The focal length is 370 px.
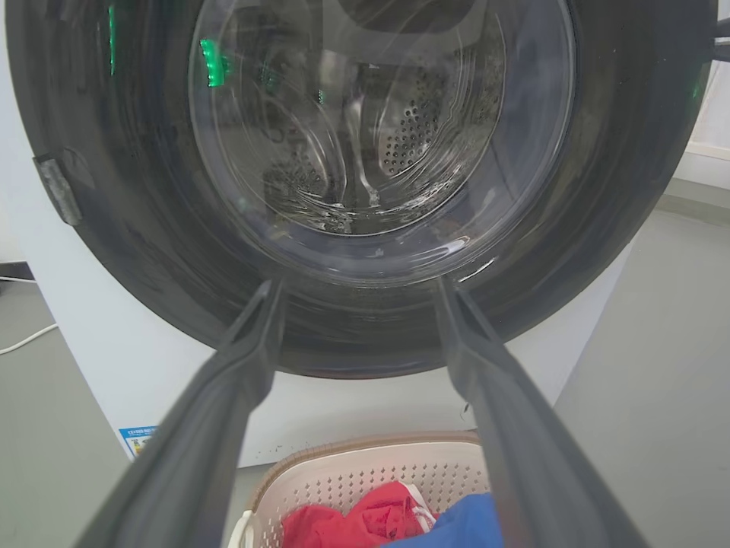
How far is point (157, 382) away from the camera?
1.315ft

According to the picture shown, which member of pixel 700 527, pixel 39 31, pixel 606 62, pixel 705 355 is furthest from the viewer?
pixel 705 355

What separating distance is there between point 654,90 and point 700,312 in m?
0.865

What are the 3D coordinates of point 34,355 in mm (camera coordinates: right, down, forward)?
(-642, 159, 727)

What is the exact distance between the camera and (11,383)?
669 millimetres

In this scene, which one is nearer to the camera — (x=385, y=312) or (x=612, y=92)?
(x=612, y=92)

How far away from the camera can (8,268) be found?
0.903 meters

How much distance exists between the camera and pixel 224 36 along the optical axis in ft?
0.851

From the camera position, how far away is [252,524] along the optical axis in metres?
0.354

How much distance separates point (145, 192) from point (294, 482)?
329mm

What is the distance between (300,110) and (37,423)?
672 mm

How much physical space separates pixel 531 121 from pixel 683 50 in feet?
0.379

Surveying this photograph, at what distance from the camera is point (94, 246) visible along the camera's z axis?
0.882 feet

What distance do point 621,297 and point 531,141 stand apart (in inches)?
30.54

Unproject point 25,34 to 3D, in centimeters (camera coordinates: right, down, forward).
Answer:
(-18.9, -13.3, 19.8)

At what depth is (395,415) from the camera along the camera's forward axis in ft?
1.661

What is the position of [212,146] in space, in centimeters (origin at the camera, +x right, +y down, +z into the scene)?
(-12.0, -10.0, 29.3)

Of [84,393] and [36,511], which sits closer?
[36,511]

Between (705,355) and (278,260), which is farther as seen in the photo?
(705,355)

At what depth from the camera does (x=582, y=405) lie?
64.1cm

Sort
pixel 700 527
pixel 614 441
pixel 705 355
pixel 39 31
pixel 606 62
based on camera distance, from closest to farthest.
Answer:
pixel 39 31 → pixel 606 62 → pixel 700 527 → pixel 614 441 → pixel 705 355

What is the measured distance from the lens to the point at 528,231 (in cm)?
34.7

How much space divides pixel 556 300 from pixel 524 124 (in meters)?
0.173
